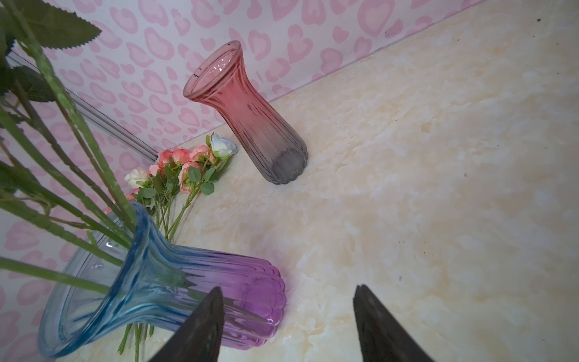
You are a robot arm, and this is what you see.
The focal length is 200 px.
Query: Right or left: which way to slide the gripper toward the empty pink vase near (250, 109)?
Result: left
Query: Vertically, in the gripper's view, how far is the empty pink vase near (250, 109) from the jaws' center line? No need to be exact. Write numbers in words.
Result: up: four centimetres
Query: How much farther forward along the gripper's pointing direction is the empty pink vase near (250, 109) than the fingertips? No need to be exact. Write numbers in words.
Result: twenty-five centimetres
